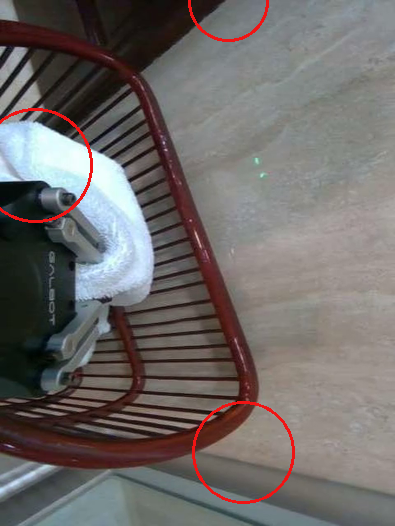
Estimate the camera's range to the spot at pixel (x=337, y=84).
Around 0.224 m
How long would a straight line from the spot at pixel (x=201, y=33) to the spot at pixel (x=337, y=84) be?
Around 0.134 m
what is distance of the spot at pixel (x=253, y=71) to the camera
Around 0.255 m
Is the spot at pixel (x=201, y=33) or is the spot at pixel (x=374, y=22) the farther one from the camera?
The spot at pixel (x=201, y=33)
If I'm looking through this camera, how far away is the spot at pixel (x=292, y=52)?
Around 0.237 m
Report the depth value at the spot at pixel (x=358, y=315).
Around 0.236 m
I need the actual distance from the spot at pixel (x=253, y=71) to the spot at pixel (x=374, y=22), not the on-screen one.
Around 0.078 m
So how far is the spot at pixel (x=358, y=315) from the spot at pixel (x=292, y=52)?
Around 0.239 m
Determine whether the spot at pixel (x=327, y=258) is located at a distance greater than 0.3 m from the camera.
Nope
